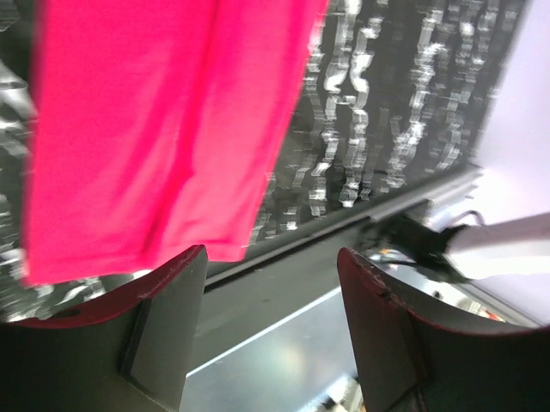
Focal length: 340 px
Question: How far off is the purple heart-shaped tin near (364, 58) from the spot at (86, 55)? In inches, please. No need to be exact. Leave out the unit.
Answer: Can't see any purple heart-shaped tin.

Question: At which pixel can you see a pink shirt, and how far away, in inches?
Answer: (162, 129), 11 in

